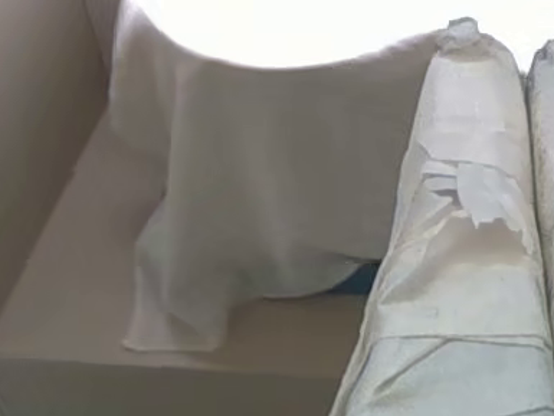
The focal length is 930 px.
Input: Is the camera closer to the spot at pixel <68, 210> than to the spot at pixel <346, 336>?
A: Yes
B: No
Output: B
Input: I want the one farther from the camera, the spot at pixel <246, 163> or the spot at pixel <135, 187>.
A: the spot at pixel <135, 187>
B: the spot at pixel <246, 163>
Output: A
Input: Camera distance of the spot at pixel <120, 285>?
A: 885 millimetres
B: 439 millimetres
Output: A
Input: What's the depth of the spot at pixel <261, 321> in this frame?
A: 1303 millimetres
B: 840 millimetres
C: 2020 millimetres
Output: B
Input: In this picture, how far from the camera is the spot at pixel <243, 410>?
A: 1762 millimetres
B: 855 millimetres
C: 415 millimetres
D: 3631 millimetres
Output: B
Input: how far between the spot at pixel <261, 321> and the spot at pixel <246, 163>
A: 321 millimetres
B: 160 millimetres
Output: B
